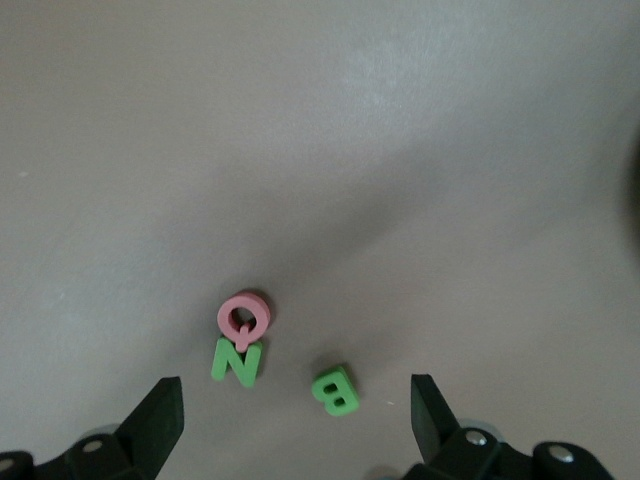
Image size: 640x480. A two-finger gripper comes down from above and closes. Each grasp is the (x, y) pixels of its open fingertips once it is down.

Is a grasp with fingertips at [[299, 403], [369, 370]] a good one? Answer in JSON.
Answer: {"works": true}

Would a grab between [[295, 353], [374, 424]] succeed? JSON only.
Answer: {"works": true}

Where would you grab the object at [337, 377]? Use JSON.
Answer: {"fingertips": [[303, 403], [366, 377]]}

